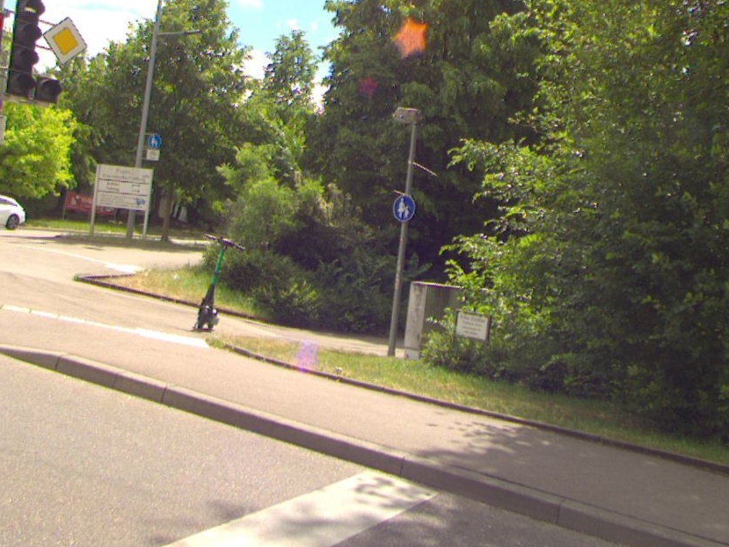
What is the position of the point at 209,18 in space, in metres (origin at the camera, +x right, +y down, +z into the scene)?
(-4.97, -7.85, 27.15)

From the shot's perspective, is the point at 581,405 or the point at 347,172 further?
the point at 347,172

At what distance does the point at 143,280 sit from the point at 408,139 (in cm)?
822

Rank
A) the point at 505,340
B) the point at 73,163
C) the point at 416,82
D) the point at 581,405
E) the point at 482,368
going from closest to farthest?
the point at 581,405, the point at 482,368, the point at 505,340, the point at 416,82, the point at 73,163

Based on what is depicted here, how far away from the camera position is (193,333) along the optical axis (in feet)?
37.1

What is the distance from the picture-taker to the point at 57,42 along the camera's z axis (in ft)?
32.1

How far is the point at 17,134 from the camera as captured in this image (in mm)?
42594

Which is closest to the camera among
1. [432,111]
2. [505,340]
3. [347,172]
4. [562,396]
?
[562,396]

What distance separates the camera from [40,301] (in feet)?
36.2

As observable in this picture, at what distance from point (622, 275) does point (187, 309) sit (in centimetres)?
1006

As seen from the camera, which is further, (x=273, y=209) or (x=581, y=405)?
(x=273, y=209)

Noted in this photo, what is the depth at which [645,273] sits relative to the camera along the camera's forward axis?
25.7ft

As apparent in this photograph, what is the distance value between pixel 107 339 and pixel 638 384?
5533 millimetres

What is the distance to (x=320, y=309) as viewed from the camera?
19.4 m

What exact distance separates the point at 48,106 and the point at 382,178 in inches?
598

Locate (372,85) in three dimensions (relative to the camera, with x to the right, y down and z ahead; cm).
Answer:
(21, -517, 2458)

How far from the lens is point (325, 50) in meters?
29.3

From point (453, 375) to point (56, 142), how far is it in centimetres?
3706

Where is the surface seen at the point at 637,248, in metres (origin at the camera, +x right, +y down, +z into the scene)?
(2.46, -0.23, 7.97)

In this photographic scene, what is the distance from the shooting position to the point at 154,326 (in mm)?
11016

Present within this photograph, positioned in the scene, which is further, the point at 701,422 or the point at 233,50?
the point at 233,50

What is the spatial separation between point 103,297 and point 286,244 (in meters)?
7.17

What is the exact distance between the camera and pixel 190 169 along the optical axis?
2544 cm
